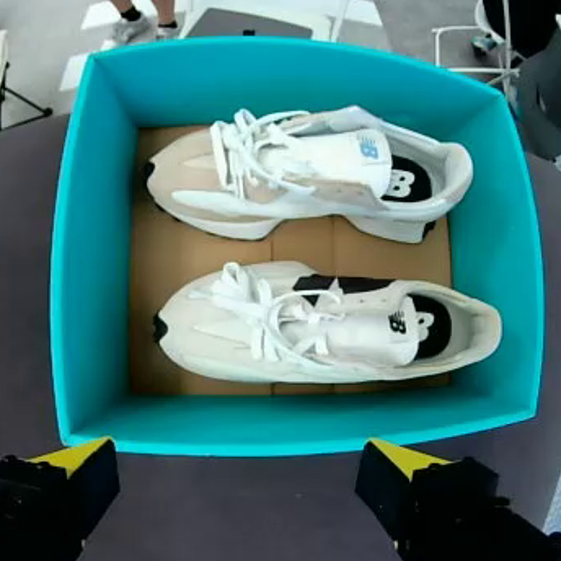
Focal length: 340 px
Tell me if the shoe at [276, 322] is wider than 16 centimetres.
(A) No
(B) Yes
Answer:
A
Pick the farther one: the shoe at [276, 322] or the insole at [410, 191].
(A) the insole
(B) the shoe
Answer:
A
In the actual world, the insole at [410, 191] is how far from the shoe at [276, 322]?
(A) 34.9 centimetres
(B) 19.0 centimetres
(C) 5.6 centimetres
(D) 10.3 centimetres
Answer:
B
